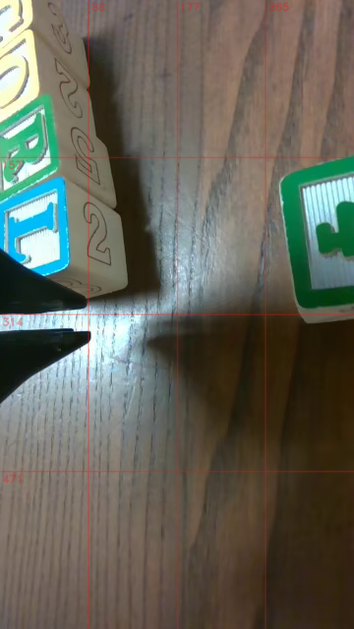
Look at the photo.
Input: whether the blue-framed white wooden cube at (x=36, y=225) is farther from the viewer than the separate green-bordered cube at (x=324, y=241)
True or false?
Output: True.
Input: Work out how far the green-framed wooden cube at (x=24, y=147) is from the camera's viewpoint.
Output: 0.101 m.
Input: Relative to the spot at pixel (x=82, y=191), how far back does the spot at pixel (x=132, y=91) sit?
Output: 0.027 m.
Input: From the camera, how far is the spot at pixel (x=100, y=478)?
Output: 0.111 m.
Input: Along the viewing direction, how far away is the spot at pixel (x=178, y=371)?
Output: 0.105 m.
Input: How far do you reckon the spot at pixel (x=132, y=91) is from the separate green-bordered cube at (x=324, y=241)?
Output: 0.109 m.
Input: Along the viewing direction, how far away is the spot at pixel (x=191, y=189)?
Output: 0.111 m.
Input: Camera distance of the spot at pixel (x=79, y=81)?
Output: 0.128 m.
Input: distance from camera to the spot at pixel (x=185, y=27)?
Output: 0.121 m.
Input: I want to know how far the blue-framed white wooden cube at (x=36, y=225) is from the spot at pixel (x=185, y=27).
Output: 0.098 m.
